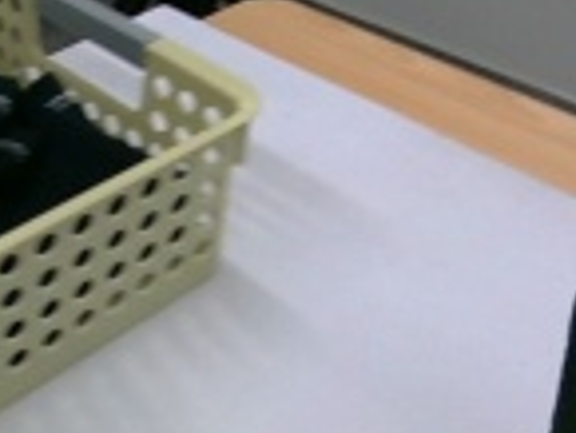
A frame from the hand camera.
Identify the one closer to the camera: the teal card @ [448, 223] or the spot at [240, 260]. teal card not visible
